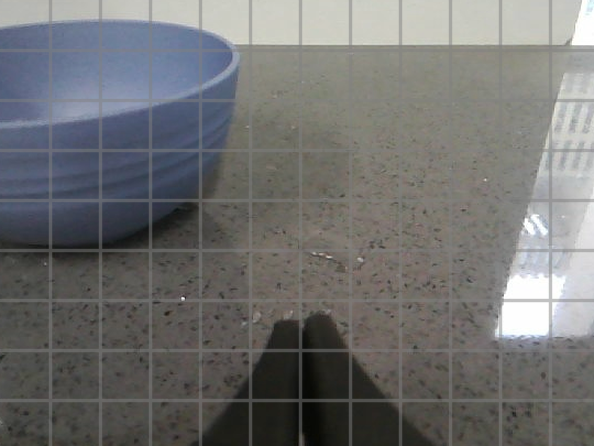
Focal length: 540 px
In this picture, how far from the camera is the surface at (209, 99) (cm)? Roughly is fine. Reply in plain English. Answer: About 21 centimetres.
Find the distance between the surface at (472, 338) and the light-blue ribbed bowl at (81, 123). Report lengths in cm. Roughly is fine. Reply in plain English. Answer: Just about 15 centimetres.
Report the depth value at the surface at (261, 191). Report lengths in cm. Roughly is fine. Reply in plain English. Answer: About 28 centimetres from the camera.
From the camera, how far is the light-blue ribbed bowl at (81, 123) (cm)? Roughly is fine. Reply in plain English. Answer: The camera is 18 centimetres from the light-blue ribbed bowl at (81, 123).
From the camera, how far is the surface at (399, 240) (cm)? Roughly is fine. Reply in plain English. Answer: 24 centimetres or so.
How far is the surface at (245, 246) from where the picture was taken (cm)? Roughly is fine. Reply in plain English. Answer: The depth is 24 centimetres.
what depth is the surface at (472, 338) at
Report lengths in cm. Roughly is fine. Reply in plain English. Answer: Estimated at 19 centimetres.
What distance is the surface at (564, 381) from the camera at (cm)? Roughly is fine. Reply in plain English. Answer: The depth is 18 centimetres.
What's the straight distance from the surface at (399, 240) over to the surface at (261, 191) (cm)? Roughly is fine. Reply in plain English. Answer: Looks like 8 centimetres.
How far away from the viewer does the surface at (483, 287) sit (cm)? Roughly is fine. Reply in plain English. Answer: That's 22 centimetres.
